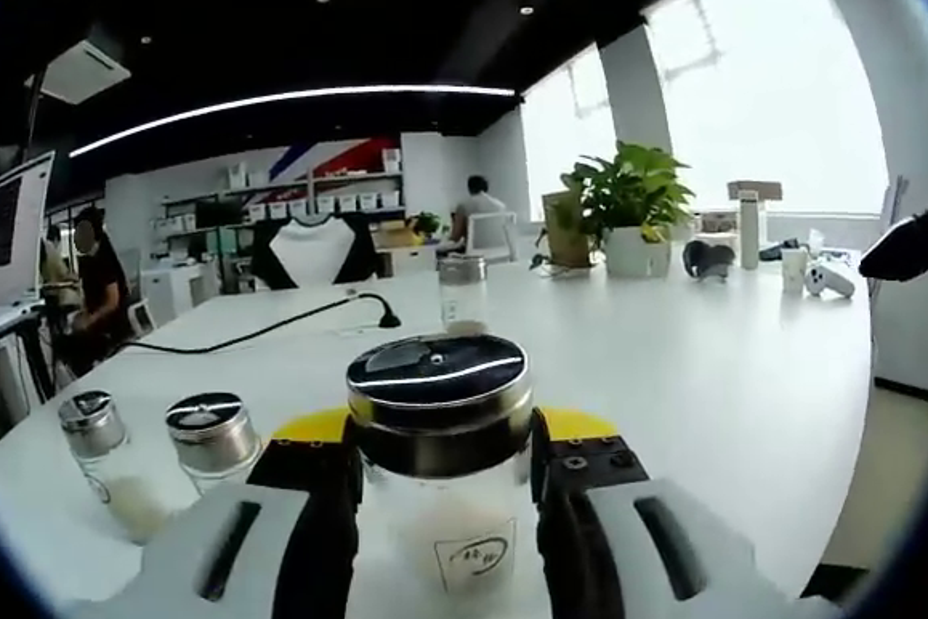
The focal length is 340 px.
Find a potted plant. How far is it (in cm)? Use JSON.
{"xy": [632, 196], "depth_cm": 75.5}
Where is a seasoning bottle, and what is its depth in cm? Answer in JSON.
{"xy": [443, 404], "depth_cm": 7.7}
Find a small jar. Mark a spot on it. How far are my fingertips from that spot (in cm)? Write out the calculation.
Where the fingertips would meet: at (441, 391), depth ≈ 12.4 cm
Small jar: at (460, 273), depth ≈ 35.6 cm
Forward = object depth − fingertip depth = 35.6 − 12.4 = 23.2 cm
Right of the fingertips ≈ 1.6 cm
Down from the fingertips ≈ -3.7 cm
Distance = √(forward² + right² + down²) = √(23.2² + 1.6² + (-3.7)²) = 23.5 cm
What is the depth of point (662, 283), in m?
0.674
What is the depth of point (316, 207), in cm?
475.2
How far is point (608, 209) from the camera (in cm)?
82.2
